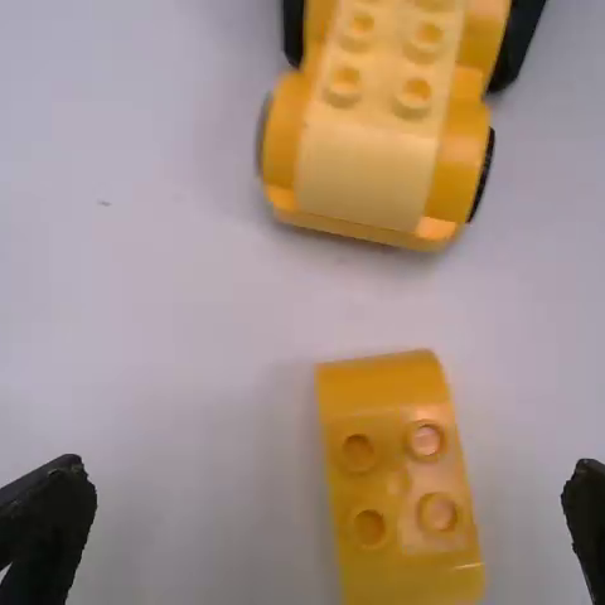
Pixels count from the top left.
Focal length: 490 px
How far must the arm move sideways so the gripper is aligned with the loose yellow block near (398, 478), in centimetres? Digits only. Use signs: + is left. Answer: -1.6
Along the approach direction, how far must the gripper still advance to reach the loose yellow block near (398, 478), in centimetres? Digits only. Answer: 1.1
